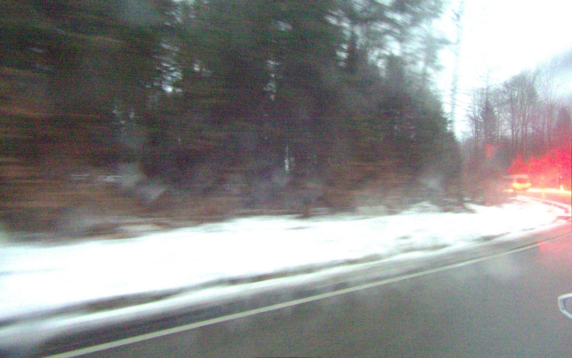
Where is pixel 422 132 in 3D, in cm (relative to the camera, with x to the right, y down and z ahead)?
(741, -259, 1620)

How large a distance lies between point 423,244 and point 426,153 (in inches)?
379

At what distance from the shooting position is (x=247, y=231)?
757cm

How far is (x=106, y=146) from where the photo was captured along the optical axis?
1011 centimetres

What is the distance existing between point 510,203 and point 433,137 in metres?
8.05

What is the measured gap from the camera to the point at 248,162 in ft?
35.5

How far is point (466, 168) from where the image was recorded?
73.4m

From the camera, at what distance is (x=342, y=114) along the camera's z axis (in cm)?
1143

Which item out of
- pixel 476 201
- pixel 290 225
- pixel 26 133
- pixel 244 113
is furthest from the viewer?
pixel 476 201

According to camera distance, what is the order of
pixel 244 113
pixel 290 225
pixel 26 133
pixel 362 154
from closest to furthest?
pixel 290 225, pixel 26 133, pixel 244 113, pixel 362 154

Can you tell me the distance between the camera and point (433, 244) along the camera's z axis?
7612 millimetres

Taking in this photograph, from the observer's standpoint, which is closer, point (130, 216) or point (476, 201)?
point (130, 216)

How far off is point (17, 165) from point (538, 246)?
1260 centimetres

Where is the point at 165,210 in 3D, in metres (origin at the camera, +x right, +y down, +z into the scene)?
(-3.89, 0.89, 9.29)

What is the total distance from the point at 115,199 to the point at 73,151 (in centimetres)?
278

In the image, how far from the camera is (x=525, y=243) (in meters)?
7.33

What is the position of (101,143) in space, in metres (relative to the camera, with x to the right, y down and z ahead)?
(-6.22, -1.21, 9.77)

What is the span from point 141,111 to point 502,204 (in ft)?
68.1

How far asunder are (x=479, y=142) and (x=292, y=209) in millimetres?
31842

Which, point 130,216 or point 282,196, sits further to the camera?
point 282,196

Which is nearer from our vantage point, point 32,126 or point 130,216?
point 130,216

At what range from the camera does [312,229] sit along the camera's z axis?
24.0 ft

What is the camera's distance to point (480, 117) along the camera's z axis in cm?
2905
